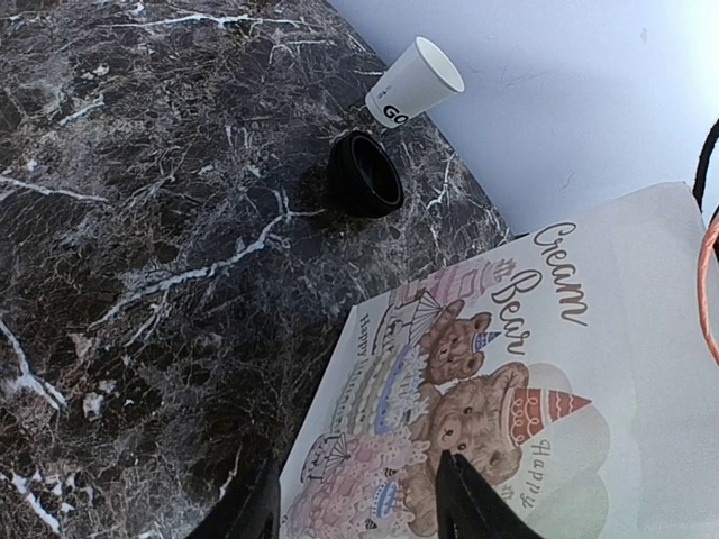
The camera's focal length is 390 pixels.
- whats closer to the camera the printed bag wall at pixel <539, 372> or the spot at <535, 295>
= printed bag wall at pixel <539, 372>
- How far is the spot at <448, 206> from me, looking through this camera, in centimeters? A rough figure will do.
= 53
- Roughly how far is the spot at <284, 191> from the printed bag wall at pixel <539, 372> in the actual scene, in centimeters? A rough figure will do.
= 26
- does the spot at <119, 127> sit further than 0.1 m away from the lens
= Yes.
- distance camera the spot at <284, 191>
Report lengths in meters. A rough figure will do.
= 0.33
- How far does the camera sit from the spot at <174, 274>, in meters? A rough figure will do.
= 0.24
